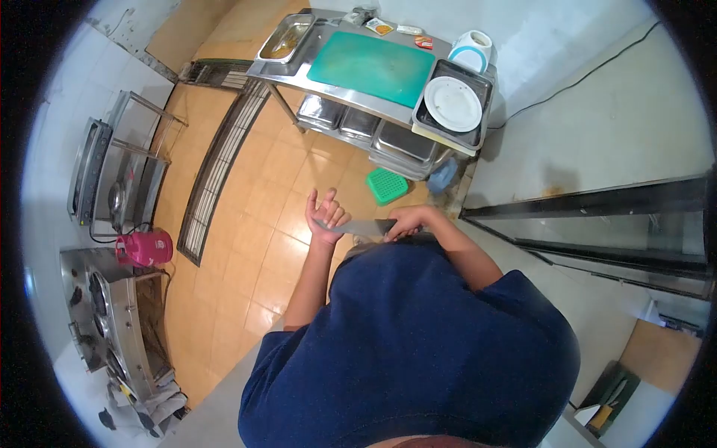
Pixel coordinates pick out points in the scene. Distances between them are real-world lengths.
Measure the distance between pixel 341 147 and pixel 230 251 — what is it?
1108 mm

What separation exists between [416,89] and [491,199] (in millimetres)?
649

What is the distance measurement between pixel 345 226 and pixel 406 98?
504 millimetres

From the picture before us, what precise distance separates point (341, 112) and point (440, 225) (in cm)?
104.8

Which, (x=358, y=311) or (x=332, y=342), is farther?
(x=358, y=311)

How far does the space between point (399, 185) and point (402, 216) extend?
84.3 cm

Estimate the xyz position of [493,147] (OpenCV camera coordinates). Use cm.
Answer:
(73.5, -46.3, 119.8)

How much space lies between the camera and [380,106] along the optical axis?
2.441m

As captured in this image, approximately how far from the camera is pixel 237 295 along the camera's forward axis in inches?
59.39

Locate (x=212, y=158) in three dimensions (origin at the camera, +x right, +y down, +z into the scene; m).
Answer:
(-1.254, -0.512, 1.438)

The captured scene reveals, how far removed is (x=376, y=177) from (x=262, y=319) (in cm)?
138.5

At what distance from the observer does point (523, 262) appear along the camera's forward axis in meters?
1.456

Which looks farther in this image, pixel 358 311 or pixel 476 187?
pixel 476 187

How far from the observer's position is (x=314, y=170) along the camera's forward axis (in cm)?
147.4

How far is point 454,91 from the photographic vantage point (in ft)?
2.293

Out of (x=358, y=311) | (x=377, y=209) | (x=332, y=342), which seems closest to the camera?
(x=332, y=342)

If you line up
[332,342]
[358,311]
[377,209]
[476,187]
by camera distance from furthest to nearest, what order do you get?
[377,209]
[476,187]
[358,311]
[332,342]

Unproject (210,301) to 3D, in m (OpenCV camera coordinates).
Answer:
(-1.338, 0.649, 1.475)

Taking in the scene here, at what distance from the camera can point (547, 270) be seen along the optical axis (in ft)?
4.425

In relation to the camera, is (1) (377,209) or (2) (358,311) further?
(1) (377,209)

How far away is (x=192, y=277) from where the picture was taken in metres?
1.414

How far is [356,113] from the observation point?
1242 millimetres

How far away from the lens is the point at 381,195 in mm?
1385
